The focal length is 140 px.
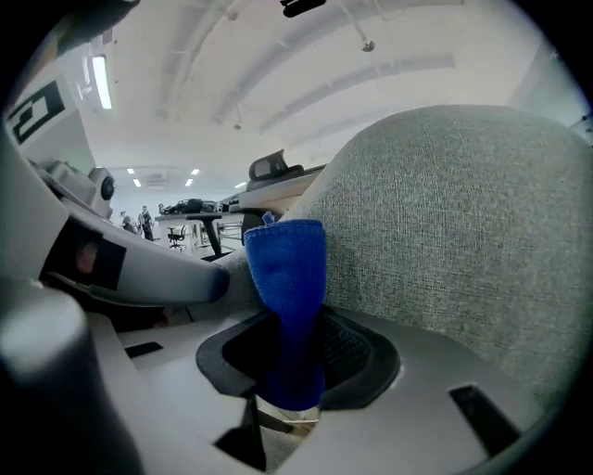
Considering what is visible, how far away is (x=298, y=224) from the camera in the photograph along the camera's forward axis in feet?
0.305

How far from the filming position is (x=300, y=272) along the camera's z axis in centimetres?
8.6

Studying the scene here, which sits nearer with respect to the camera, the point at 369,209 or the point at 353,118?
the point at 369,209

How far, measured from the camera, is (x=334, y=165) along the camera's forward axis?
114mm

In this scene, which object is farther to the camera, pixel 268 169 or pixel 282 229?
pixel 268 169

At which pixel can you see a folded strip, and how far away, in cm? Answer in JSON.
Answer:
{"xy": [289, 277], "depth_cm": 8.4}

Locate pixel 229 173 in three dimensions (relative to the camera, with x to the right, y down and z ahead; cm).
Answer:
(-297.0, -274.7, 546.8)

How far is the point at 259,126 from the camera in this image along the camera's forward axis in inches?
138.21

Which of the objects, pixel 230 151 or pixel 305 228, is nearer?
pixel 305 228

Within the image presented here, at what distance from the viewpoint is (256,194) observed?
0.894 feet

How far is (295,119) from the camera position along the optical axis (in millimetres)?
3415

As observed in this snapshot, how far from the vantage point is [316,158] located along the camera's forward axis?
5.548 meters

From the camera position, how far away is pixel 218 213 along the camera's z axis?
890 millimetres

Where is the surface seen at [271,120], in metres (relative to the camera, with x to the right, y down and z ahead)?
(-0.766, -3.385, 3.340)

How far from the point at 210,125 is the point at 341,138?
4.209m

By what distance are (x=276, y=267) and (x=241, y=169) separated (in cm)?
649.4

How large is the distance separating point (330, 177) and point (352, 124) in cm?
518.9
